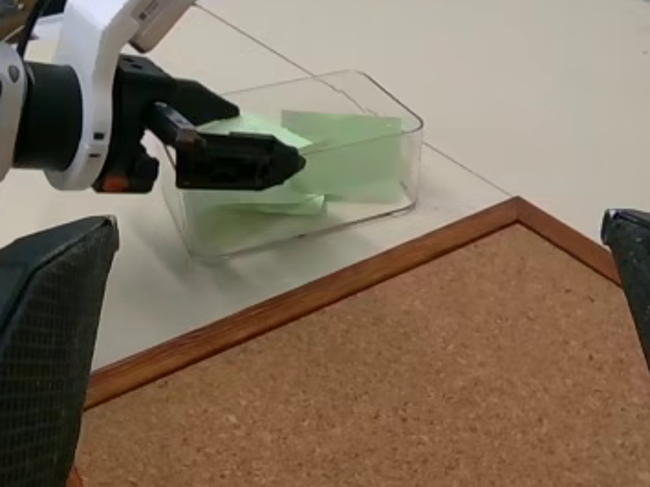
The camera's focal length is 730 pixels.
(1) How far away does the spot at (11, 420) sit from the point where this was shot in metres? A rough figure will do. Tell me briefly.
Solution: 0.07 m, roughly.
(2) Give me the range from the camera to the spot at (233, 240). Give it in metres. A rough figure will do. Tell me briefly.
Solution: Somewhere near 0.40 m.
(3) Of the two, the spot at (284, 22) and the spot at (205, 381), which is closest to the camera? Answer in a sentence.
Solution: The spot at (205, 381) is closer.
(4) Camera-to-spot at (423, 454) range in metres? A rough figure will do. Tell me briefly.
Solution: About 0.28 m.
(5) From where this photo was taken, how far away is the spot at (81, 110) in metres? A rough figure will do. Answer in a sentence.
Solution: It's roughly 0.29 m from the lens.
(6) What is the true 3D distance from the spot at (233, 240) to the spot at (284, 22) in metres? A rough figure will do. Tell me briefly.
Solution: Roughly 0.37 m in a straight line.
